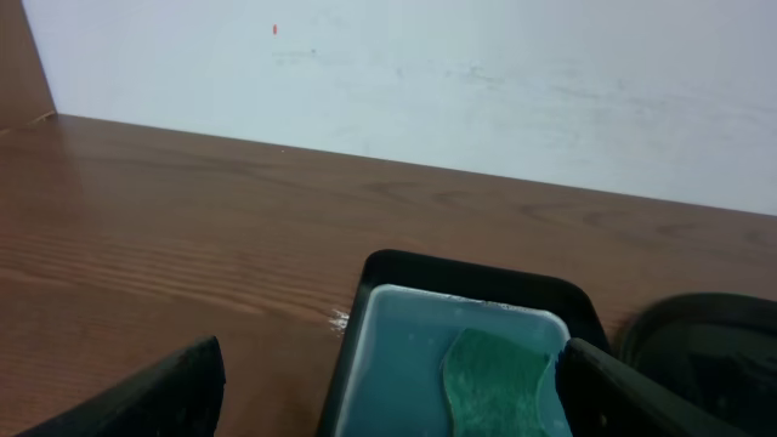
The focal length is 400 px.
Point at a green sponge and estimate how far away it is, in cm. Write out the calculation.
Pixel: (492, 369)
Opposite edges: (443, 382), (539, 382)
Apparent size = 539 − 443 = 96 px
Physical size ≈ 6.4 cm
Distance = focal length × physical size / apparent size = 400 × 6.4 / 96 = 26.7 cm
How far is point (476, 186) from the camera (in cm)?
57.5
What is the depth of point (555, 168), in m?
0.60
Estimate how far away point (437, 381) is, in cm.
27.7
